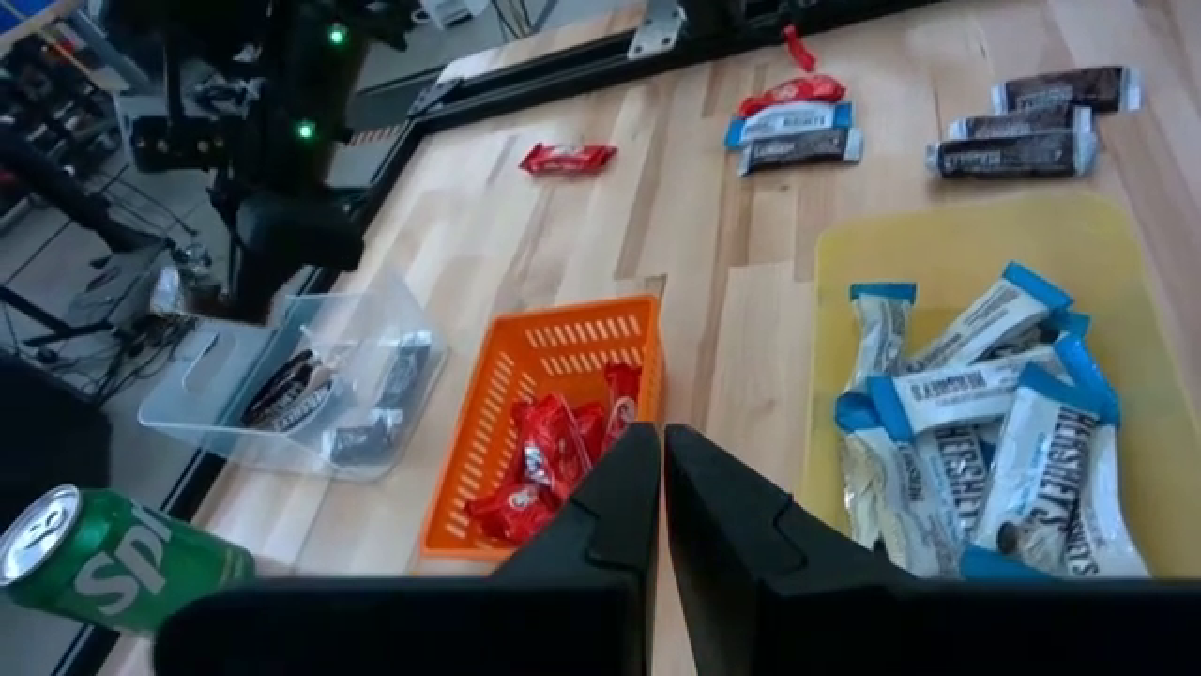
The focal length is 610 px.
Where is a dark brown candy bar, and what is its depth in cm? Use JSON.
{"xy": [828, 143], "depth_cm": 43.9}
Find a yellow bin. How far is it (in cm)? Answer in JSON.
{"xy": [948, 246], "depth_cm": 31.1}
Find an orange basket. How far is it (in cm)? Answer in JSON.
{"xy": [548, 350], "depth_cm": 38.9}
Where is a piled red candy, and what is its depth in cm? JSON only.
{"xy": [569, 434], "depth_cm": 33.5}
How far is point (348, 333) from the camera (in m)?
0.51
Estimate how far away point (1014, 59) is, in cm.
43.3
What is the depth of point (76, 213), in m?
3.15
